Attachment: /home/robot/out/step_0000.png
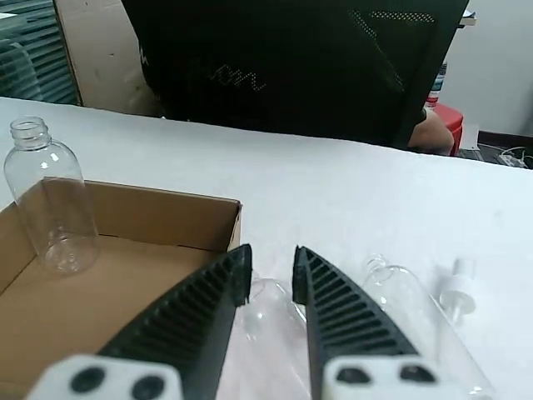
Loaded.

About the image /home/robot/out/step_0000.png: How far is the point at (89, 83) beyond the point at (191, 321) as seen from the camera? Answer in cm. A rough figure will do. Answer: about 117 centimeters
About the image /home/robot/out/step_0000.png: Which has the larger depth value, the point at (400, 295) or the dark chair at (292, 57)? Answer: the dark chair at (292, 57)
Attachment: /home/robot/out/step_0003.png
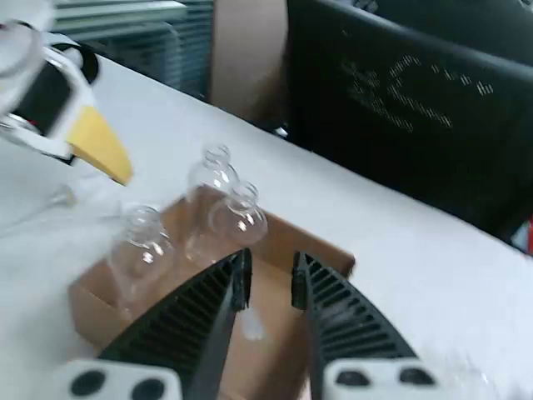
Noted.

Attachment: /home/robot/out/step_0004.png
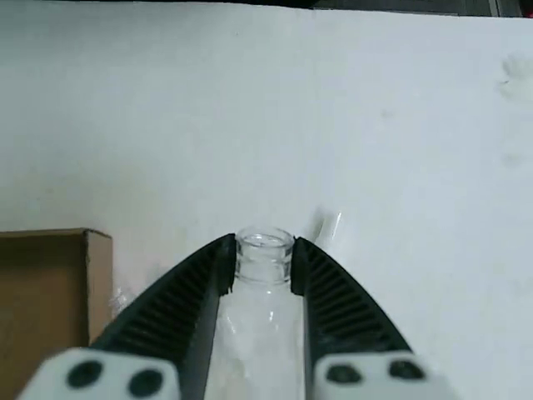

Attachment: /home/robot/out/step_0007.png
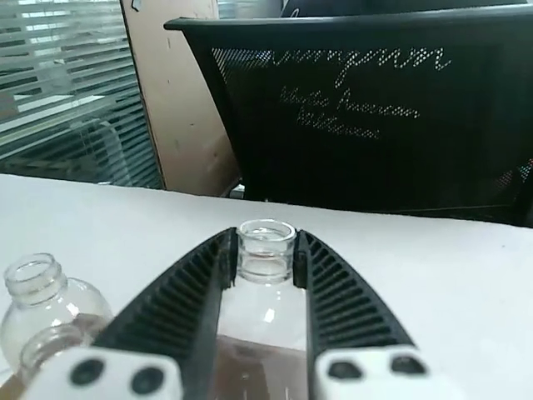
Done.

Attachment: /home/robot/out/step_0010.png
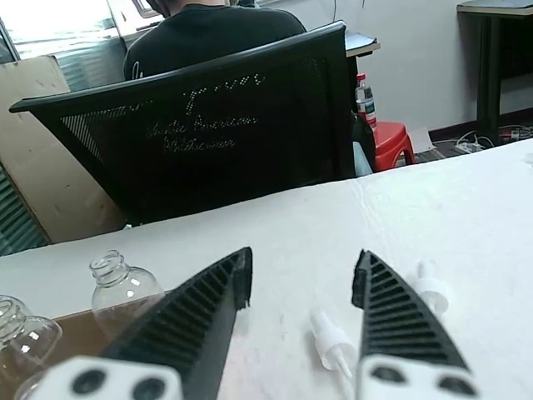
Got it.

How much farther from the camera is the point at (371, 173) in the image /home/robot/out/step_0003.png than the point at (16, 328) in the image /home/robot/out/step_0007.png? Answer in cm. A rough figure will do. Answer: 52 centimeters
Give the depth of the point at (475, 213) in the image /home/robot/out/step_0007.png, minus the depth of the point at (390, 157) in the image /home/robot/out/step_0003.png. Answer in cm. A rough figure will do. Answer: -13 centimeters
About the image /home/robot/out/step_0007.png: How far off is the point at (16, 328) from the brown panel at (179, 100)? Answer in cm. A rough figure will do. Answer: about 124 centimeters
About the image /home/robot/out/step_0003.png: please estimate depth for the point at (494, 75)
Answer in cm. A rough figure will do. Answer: about 44 centimeters
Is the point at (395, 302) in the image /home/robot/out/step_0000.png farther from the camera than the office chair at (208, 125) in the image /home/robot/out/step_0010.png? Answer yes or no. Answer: no
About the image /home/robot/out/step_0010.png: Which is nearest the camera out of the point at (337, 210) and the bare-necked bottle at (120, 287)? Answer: the bare-necked bottle at (120, 287)
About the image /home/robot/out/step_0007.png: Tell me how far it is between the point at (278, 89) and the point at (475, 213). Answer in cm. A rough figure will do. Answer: about 30 centimeters
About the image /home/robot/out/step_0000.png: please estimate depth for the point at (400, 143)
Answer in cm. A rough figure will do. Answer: about 64 centimeters
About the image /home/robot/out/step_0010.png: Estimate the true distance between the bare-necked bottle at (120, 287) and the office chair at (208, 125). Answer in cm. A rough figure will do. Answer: about 38 centimeters
